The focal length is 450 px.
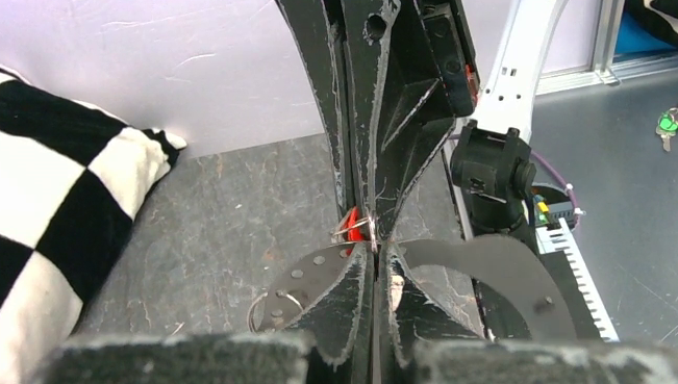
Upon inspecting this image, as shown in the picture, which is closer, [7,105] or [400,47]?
[400,47]

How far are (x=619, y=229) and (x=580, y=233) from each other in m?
0.046

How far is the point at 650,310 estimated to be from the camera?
441mm

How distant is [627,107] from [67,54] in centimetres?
89.3

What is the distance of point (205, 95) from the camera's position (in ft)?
2.650

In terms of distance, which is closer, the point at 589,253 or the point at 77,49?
the point at 589,253

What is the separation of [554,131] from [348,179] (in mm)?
604

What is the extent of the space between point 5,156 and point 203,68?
30.5 centimetres

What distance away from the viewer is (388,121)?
167mm

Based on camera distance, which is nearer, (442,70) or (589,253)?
(442,70)

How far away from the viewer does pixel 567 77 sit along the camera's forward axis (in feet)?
2.421

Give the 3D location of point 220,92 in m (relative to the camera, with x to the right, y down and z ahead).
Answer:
(-0.203, -0.173, 0.802)

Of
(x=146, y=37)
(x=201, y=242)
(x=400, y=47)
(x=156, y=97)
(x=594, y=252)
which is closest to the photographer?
(x=400, y=47)

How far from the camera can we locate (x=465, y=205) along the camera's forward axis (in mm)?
603

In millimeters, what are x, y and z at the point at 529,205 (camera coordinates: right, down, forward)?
(225, 16, 511)

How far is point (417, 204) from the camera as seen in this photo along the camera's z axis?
2.073 ft

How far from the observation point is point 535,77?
455 mm

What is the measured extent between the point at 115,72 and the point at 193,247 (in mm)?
333

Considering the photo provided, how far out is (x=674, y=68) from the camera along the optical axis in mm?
695

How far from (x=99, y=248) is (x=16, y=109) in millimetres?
217

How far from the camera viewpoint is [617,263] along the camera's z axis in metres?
0.487

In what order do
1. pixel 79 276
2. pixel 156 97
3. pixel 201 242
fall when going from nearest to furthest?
pixel 79 276 → pixel 201 242 → pixel 156 97

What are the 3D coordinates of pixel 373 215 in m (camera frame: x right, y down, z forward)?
(0.012, 0.008, 0.160)
